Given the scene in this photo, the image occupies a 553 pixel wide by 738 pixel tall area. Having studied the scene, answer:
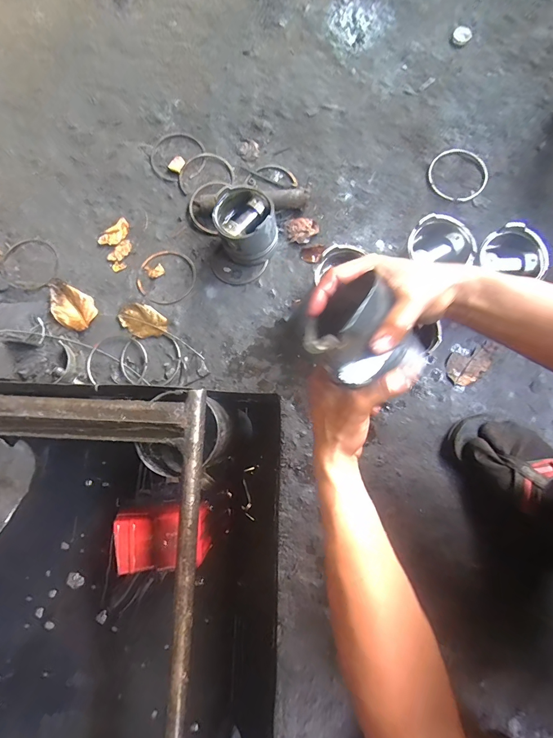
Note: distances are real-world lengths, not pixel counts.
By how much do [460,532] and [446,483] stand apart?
70mm

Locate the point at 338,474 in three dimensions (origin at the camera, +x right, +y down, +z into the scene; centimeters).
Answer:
(6.0, 10.2, 33.9)

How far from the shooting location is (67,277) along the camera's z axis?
59.8 centimetres

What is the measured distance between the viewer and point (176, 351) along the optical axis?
571 millimetres

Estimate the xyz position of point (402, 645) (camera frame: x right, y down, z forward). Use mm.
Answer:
(102, 225, 284)

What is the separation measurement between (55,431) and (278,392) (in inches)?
11.83

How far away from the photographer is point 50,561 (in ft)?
1.665

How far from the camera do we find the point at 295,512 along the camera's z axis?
1.720 ft

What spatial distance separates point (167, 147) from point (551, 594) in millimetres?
952

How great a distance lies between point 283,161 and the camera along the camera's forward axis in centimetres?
64.0

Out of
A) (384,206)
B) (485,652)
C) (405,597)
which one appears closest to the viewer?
(405,597)

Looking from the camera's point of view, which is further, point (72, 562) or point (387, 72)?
point (387, 72)

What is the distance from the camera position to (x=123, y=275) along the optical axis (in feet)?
1.980

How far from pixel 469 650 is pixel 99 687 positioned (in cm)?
51.4

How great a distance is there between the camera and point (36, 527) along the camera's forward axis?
20.14 inches

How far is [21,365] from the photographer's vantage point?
544 millimetres

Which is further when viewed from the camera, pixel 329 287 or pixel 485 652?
pixel 485 652

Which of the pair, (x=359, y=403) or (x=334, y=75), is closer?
(x=359, y=403)

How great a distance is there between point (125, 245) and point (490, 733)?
2.950ft

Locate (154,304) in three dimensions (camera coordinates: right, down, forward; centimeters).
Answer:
(-20.5, -10.8, 58.6)

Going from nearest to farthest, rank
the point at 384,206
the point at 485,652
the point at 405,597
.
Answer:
the point at 405,597 < the point at 485,652 < the point at 384,206

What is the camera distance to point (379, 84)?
2.138ft

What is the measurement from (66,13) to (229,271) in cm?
63.3
